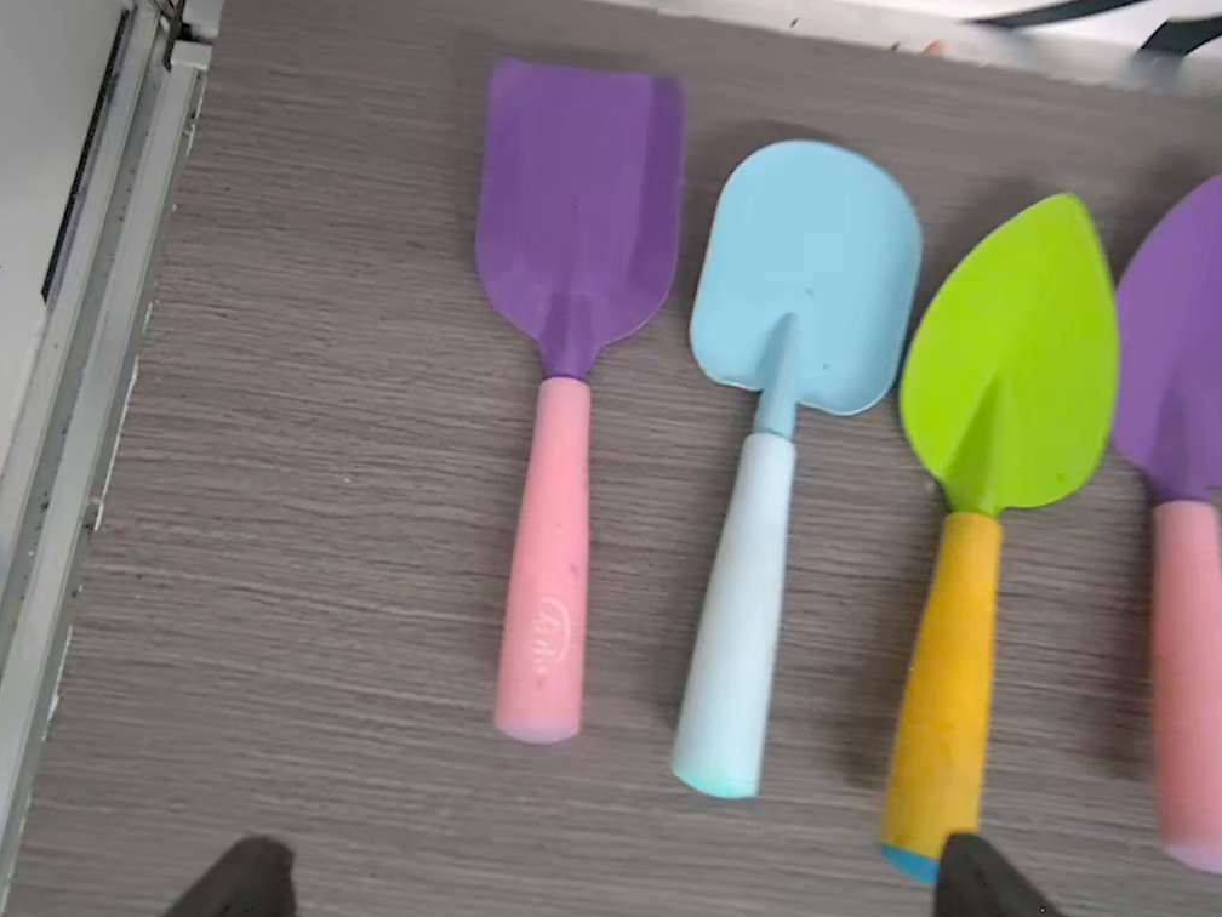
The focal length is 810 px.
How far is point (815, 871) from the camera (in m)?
0.251
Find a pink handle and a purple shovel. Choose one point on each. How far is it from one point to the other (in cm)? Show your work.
Pink handle: pixel (1205, 741), depth ≈ 23.7 cm
Purple shovel: pixel (583, 149), depth ≈ 27.4 cm
Offset in the image plane ≈ 25.1 cm
Depth offset = 27.4 - 23.7 = 3.7 cm
Straight-line distance = √(offset in the image plane² + depth offset²) = √(25.1² + 3.7²) = 25.4 cm
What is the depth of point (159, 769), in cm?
24.9
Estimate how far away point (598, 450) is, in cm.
27.6
